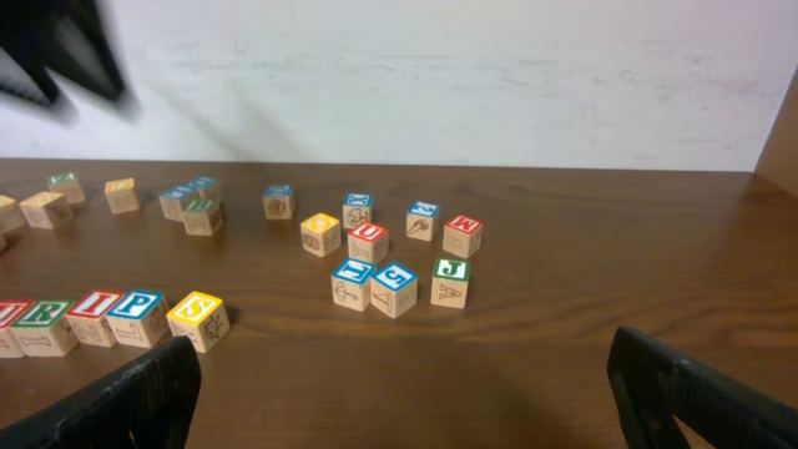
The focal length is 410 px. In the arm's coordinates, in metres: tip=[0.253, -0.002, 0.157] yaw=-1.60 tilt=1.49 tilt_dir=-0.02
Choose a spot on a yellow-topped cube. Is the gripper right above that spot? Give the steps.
Yellow-topped cube: pixel (197, 316)
Spot straight below the gripper: below the picture
Gap right in the picture ≈ -0.149 m
Gap up in the picture ≈ 0.162 m
Picture right, in the arm's axes = (cos(yaw), sin(yaw)) = (cos(-1.60), sin(-1.60)) = (-0.029, -1.000)
Picture up, in the arm's axes = (-sin(yaw), cos(yaw)) = (1.000, -0.029)
Move = gap right × picture right + gap up × picture up = -0.149 × (-0.029, -1.000) + 0.162 × (1.000, -0.029) = (0.166, 0.144) m
Goal = tip + move = (0.253, -0.002) + (0.166, 0.144) = (0.419, 0.142) m
Distance to move = √(0.166² + 0.144²) = 0.220 m
Lined up (within 0.02 m)? 0.220 ≥ 0.02, so no
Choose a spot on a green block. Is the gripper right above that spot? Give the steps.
Green block: pixel (453, 270)
Spot straight below the gripper: below the picture
Gap right in the picture ≈ 0.049 m
Gap up in the picture ≈ 0.223 m
Picture right, in the arm's axes = (cos(yaw), sin(yaw)) = (cos(-1.60), sin(-1.60)) = (-0.029, -1.000)
Picture up, in the arm's axes = (-sin(yaw), cos(yaw)) = (1.000, -0.029)
Move = gap right × picture right + gap up × picture up = 0.049 × (-0.029, -1.000) + 0.223 × (1.000, -0.029) = (0.222, -0.055) m
Goal = tip + move = (0.253, -0.002) + (0.222, -0.055) = (0.475, -0.057) m
Distance to move = √(0.222² + (-0.055)²) = 0.229 m
Lined up (within 0.02 m)? 0.229 ≥ 0.02, so no
